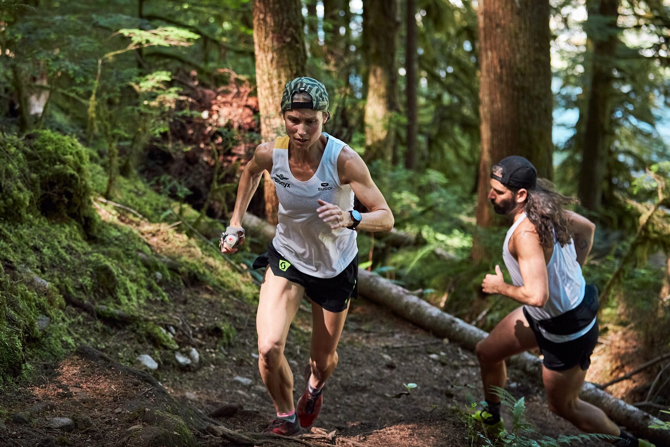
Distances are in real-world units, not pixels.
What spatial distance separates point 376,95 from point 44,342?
9.97 m

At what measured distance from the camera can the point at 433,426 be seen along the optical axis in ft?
15.2

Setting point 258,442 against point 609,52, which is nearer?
point 258,442

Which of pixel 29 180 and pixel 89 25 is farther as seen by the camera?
pixel 89 25

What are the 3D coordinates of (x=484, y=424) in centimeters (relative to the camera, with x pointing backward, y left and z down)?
(-473, -126, 170)

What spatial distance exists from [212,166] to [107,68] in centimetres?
209

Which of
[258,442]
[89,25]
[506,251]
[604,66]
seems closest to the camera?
[258,442]

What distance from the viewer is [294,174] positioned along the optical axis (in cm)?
389

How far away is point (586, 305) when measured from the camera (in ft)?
14.4

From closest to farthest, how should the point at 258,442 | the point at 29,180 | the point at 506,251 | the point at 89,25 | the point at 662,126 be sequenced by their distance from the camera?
1. the point at 258,442
2. the point at 506,251
3. the point at 29,180
4. the point at 89,25
5. the point at 662,126

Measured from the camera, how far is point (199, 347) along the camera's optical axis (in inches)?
221

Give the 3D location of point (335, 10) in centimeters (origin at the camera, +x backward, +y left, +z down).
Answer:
(-1235, 0, -468)

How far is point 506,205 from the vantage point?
14.6 feet

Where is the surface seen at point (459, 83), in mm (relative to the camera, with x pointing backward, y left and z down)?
(-17875, -3969, -4464)

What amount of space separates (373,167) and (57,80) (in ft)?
18.7

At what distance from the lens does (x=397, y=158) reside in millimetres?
14430

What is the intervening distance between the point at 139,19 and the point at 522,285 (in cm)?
677

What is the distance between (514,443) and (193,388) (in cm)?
277

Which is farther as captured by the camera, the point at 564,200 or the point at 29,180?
the point at 29,180

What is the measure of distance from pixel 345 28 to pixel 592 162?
26.5 ft

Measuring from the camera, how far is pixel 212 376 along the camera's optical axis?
5.38 metres

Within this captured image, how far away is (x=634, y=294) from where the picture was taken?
25.1 ft

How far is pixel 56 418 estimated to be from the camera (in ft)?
10.6
